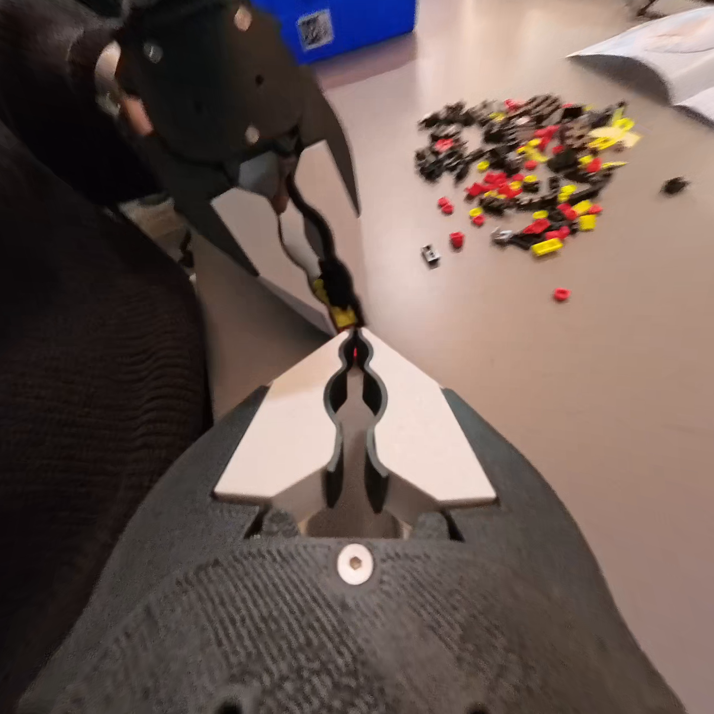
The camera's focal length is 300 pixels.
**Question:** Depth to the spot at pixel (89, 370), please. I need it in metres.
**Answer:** roughly 0.173 metres

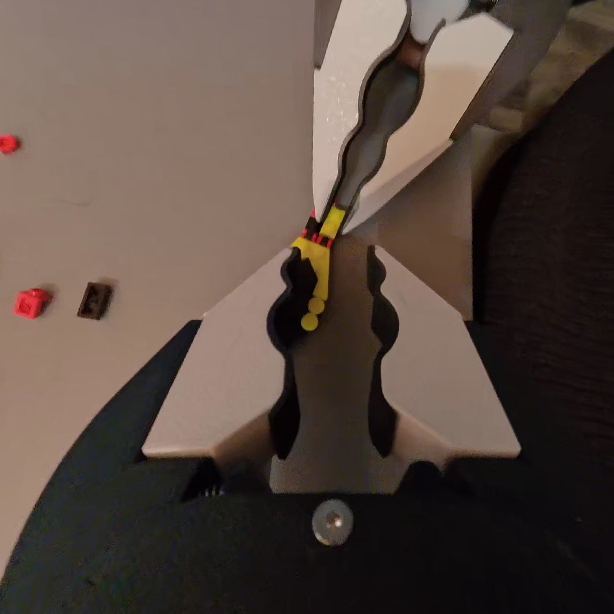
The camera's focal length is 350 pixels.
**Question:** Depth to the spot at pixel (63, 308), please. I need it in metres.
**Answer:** roughly 0.164 metres

